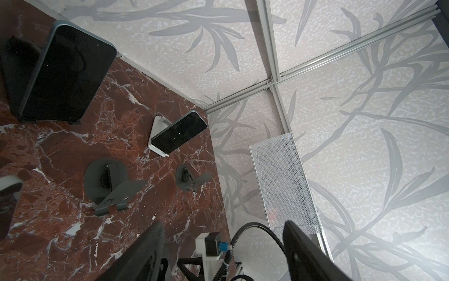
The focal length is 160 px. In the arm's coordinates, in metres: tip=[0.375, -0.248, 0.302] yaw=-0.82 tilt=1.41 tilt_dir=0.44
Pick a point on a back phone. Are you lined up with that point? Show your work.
Back phone: pixel (66, 75)
Going straight down, the gripper lands at: (8, 268)
Error right in the picture ≈ -0.101 m (as if seen from straight overhead; perspective puts the point's pixel right of the landing spot)
Error up in the picture ≈ 0.182 m
Picture right, in the arm's axes = (cos(yaw), sin(yaw)) = (cos(-0.82), sin(-0.82)) = (0.682, -0.731)
Picture up, in the arm's axes = (-sin(yaw), cos(yaw)) = (0.731, 0.682)
Move = error right · picture right + error up · picture up = -0.101 · (0.682, -0.731) + 0.182 · (0.731, 0.682) = (0.064, 0.198) m
Goal = tip + move = (0.375, -0.248) + (0.064, 0.198) = (0.439, -0.050) m
Length of the move = √(0.064² + 0.198²) = 0.208 m
Lined up (within 0.02 m)? 0.208 ≥ 0.02, so no
